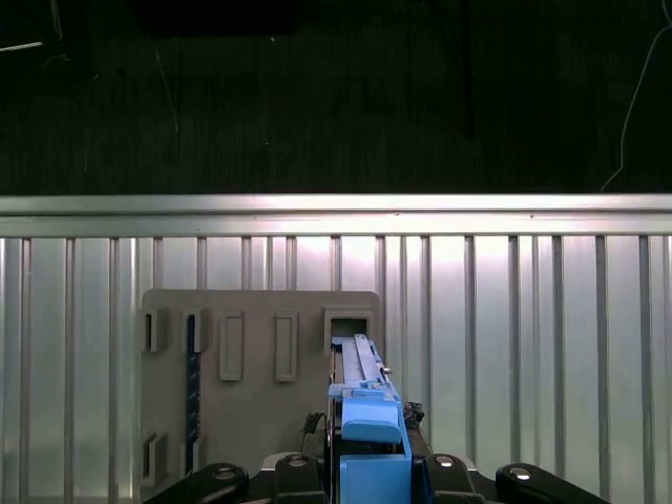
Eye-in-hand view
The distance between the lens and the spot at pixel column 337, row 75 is 118.2 centimeters.
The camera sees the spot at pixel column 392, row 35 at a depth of 119.0 centimeters.
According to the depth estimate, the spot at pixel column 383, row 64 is 118.6 centimeters from the camera.
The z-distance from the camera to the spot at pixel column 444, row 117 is 118.2 centimeters.
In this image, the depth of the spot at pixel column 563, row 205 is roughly 37.0 centimeters.
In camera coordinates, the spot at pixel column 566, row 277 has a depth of 37.0 centimeters.
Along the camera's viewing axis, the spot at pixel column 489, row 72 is 119.2 centimeters out.
